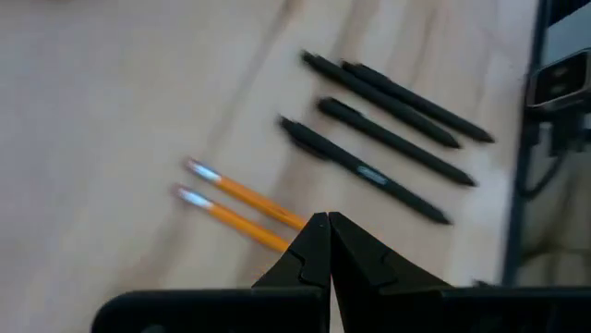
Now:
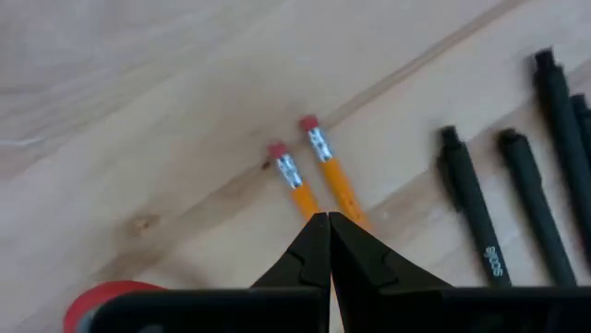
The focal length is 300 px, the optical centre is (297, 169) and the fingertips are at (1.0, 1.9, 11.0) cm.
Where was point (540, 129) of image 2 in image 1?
[340, 89]
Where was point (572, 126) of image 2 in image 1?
[354, 78]
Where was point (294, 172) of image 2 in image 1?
[200, 199]
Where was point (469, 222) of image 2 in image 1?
[338, 162]
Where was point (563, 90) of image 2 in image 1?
[330, 65]
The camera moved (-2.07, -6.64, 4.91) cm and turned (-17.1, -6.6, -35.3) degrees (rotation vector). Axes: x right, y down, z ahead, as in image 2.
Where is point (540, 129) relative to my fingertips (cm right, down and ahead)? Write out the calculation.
In image 1: (340, 89)
Lens distortion: small
With the camera's turn undone = (340, 89) rotated by (17.1, 6.6, 35.3) degrees = (456, 43)
Disparity in y = 43 - 129 = -86 px
Pixels from centre = 43 - 169 = -126 px
Depth = (focal length × move down - pixels from centre × move ahead) / disparity = (300 × (-6.64) - (-126) × 4.91) / (-86) = (-1992 - (-618.66)) / (-86) = -1373.34 / (-86) = 16.0 cm
Right of the camera ≈ 13.2 cm
Down from the camera ≈ -2.1 cm
From the fingertips = (right, down, depth) - fingertips = (13.2, -2.1, 16.0) - (1.0, 1.9, 11.0) = (12.2, -4.0, 5.0) cm
Is that point where the fingertips would close? no
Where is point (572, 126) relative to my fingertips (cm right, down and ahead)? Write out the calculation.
In image 1: (354, 78)
Lens distortion: small
With the camera's turn undone = (354, 78) rotated by (17.1, 6.6, 35.3) degrees = (478, 41)
Disparity in x = 478 - 572 = -94 px
Pixels from centre = 478 - 297 = 181 px
Depth = (focal length × move right - pixels from centre × move ahead) / disparity = (300 × (-2.07) - 181 × 4.91) / (-94) = (-621 - 888.71) / (-94) = -1509.71 / (-94) = 16.1 cm
Right of the camera ≈ 15.0 cm
Down from the camera ≈ -2.4 cm
From the fingertips = (right, down, depth) - fingertips = (15.0, -2.4, 16.1) - (1.0, 1.9, 11.0) = (14.0, -4.3, 5.1) cm
Is that point where the fingertips would close? no
